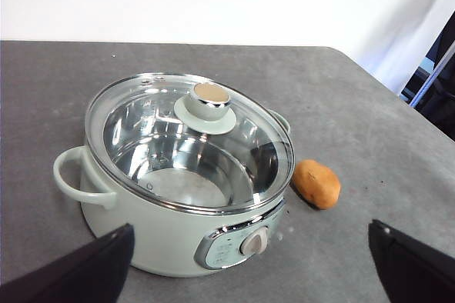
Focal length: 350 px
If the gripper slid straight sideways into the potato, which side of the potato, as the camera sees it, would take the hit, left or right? Left
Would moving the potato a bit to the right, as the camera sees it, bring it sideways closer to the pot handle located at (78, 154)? No
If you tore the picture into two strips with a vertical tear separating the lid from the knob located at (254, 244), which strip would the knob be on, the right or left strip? Right
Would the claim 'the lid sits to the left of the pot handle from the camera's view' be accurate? No
